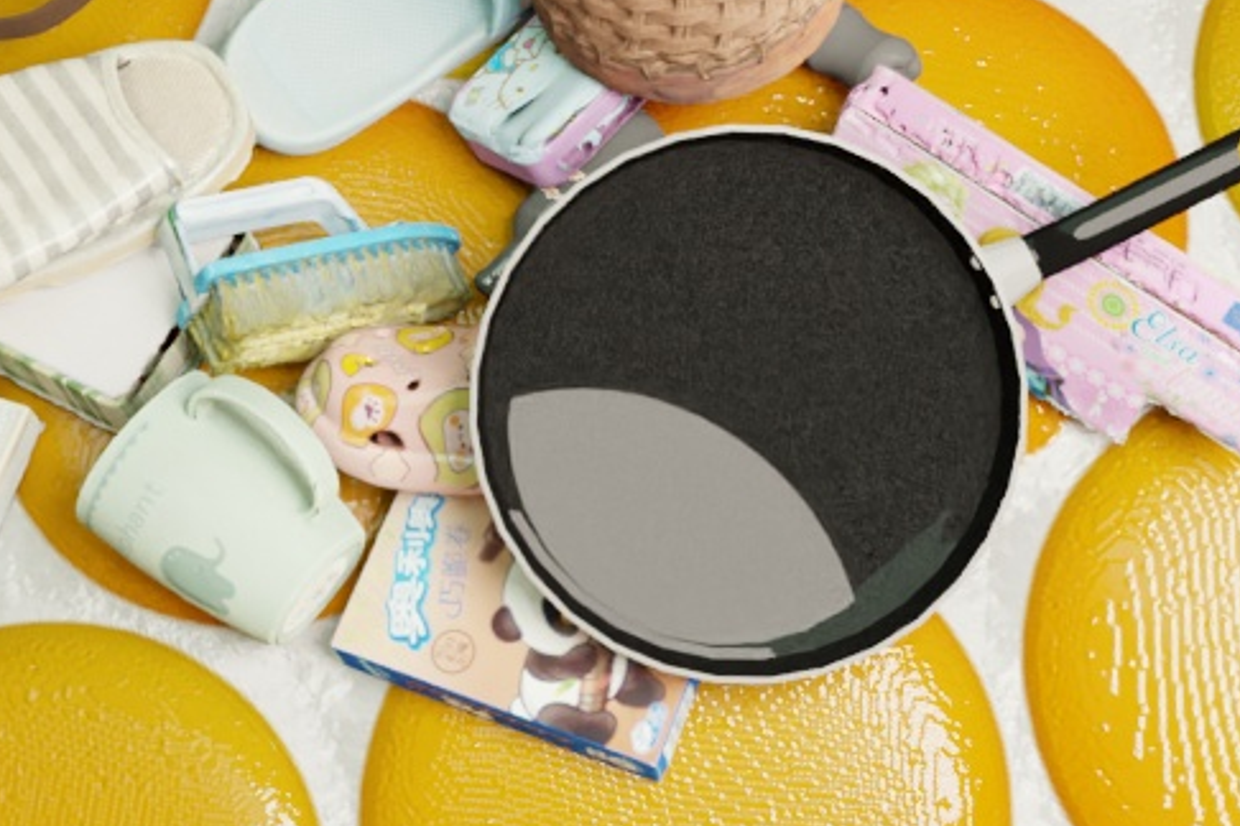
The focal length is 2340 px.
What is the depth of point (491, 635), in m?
0.984
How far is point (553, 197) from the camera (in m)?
1.076
